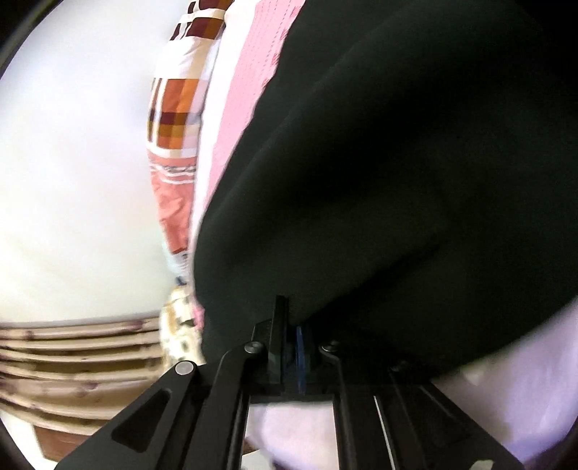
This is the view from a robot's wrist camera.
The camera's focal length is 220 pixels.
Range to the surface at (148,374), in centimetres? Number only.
90.7
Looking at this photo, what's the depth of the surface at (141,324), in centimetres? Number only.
108.3
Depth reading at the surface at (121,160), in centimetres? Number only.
51.9
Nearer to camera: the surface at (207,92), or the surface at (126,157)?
surface at (207,92)
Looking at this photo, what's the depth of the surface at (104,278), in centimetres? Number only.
79.1
